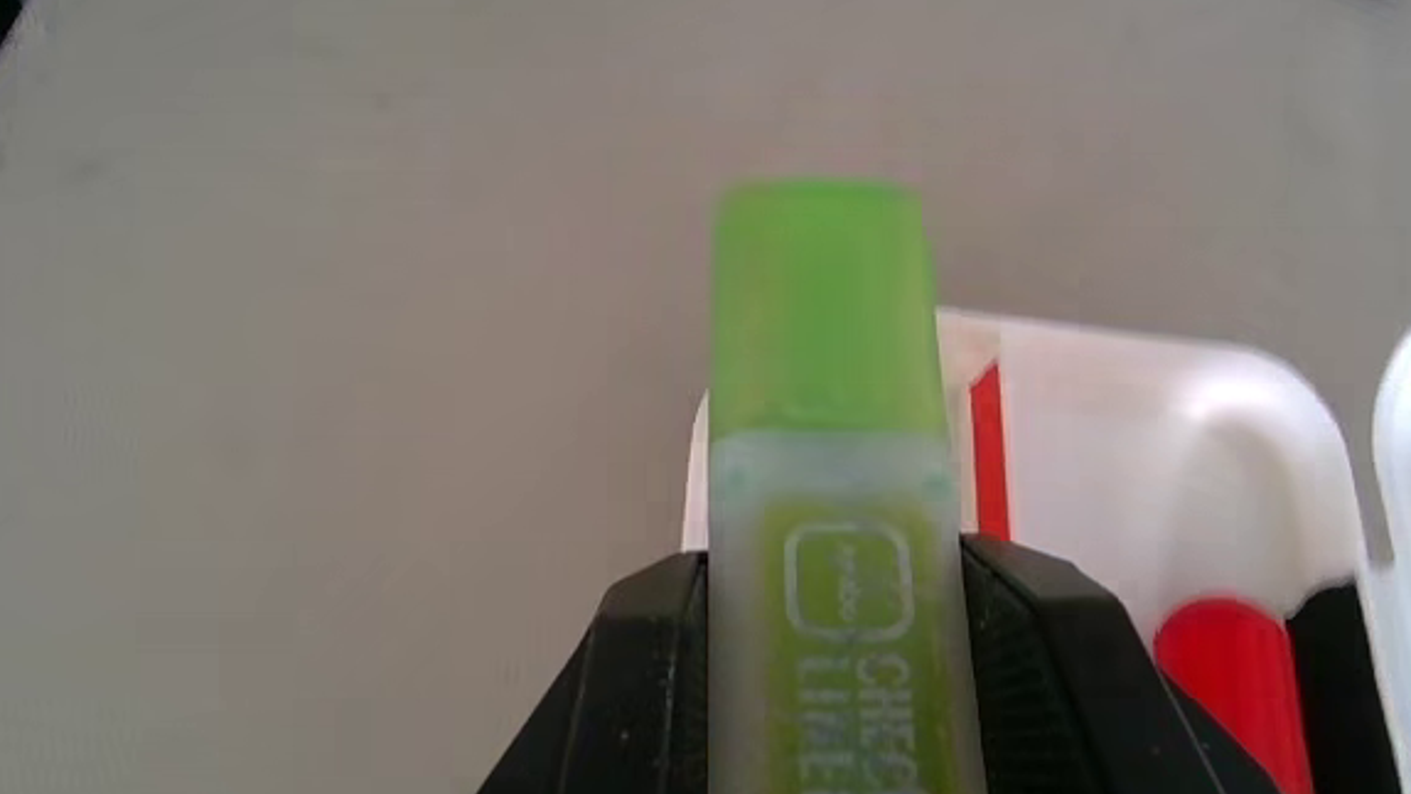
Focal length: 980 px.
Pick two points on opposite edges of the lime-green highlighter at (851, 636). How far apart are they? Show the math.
Actual size ≈ 2.2 cm
Opposite edges: (711, 636), (964, 636)
Apparent size = 964 - 711 = 253 px
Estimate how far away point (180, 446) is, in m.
0.152
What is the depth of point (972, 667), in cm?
8.5
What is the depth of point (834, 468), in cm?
9.2
